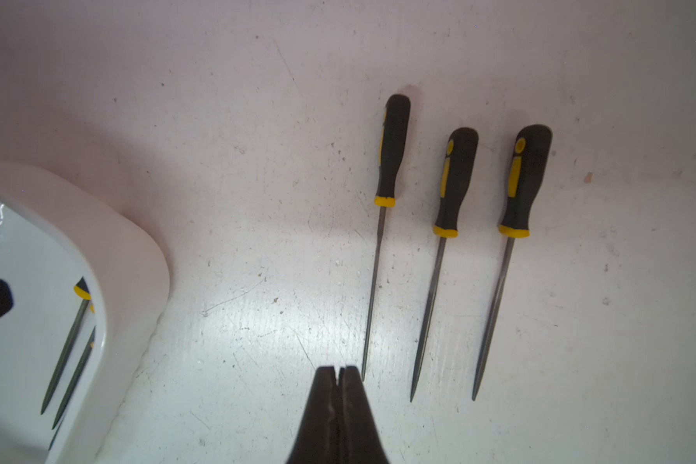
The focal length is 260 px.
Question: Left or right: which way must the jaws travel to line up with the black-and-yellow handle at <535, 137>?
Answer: right

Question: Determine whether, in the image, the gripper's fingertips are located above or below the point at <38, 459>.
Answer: above

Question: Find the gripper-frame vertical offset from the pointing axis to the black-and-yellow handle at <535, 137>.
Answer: 6.7 cm up

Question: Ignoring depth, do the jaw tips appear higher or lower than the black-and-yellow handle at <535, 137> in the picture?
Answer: lower

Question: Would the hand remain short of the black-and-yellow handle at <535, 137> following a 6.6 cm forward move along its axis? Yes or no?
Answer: yes

